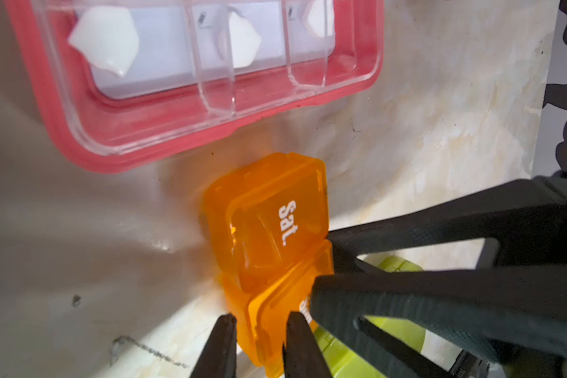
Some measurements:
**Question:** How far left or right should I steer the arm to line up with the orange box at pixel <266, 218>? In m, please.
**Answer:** right by 0.003 m

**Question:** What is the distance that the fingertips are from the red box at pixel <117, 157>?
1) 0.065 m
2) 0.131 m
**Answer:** 1) 0.065 m

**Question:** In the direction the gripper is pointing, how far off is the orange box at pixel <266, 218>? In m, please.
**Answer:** 0.016 m

